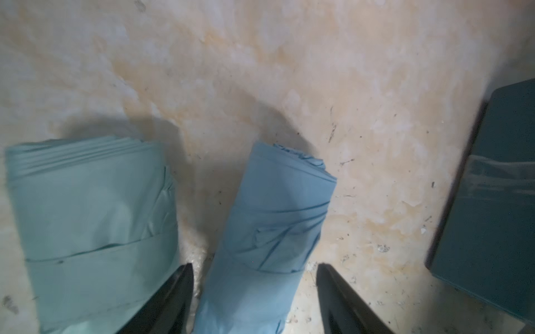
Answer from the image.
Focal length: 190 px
1. Compare the blue umbrella seen at (274, 214) and the green umbrella seen at (92, 217): which is nearer the fingertips?
The blue umbrella
